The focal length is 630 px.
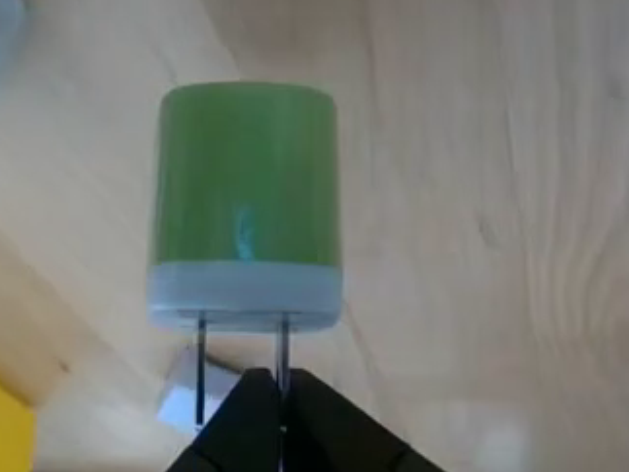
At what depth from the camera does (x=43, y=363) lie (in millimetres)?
280

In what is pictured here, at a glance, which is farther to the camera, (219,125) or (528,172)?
(528,172)

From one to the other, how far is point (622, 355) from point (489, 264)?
0.060 metres

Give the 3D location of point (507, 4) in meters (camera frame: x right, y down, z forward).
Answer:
(0.032, -0.039, 0.117)

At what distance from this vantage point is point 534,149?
0.142m

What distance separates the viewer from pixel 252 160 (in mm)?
88

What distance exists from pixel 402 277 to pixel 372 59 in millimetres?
74

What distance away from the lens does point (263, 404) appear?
0.288 feet

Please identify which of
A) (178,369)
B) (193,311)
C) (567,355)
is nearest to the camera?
(193,311)

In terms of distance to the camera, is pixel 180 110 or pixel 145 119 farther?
pixel 145 119

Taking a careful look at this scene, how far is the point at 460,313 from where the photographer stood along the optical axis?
0.196 meters

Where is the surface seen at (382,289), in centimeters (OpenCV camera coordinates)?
(1.9, 1.6, 19.1)

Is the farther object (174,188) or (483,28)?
(483,28)

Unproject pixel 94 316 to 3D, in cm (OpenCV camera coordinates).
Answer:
(-8.5, 3.1, 23.3)

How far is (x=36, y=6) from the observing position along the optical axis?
0.413ft

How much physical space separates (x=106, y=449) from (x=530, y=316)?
0.286 metres

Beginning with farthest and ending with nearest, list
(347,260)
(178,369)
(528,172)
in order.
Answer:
(178,369) → (347,260) → (528,172)

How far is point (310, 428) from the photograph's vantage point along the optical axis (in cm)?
8.1

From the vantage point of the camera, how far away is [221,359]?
0.230 metres

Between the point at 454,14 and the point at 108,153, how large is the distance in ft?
0.290

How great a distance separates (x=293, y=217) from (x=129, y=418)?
270 millimetres

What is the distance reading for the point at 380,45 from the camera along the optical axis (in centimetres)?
12.6

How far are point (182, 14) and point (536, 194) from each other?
0.286 ft
